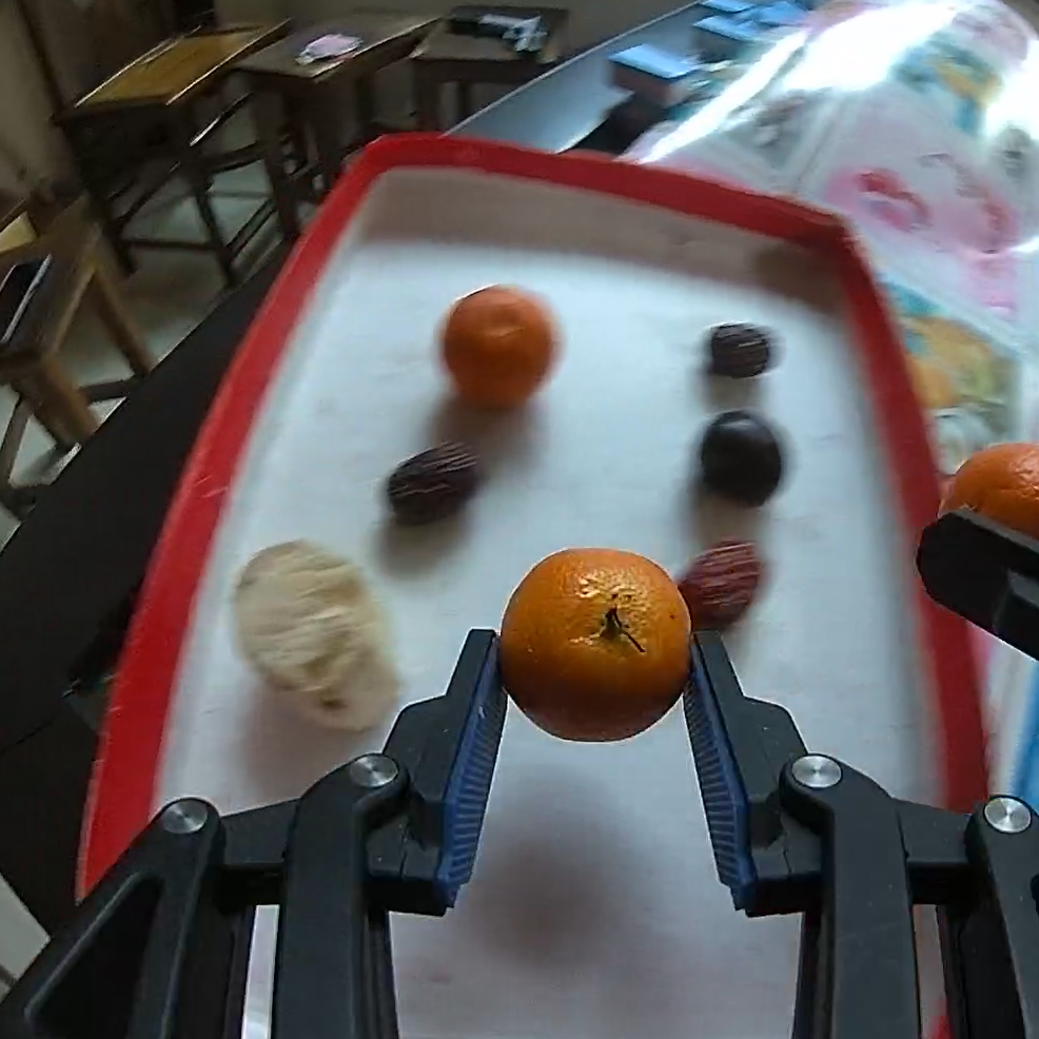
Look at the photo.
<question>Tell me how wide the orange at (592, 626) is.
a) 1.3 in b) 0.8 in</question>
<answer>a) 1.3 in</answer>
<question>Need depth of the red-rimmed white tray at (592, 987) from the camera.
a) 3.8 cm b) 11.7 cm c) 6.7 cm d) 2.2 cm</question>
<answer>b) 11.7 cm</answer>
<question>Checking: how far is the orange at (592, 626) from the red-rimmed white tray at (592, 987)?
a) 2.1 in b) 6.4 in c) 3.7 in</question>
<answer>c) 3.7 in</answer>
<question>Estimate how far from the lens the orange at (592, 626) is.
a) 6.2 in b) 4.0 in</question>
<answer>b) 4.0 in</answer>
